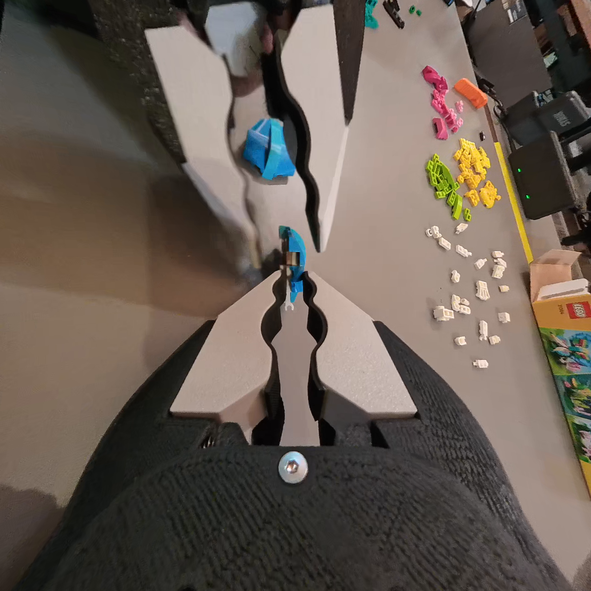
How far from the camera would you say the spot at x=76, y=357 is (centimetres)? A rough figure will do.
Around 11 cm
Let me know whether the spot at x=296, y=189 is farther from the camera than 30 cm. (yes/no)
No
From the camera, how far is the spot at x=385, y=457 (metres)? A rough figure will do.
Around 0.05 m
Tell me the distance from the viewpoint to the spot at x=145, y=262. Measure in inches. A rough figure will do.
Around 5 in
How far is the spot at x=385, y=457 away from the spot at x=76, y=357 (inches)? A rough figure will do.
Around 5 in
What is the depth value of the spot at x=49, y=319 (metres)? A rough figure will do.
Around 0.11 m
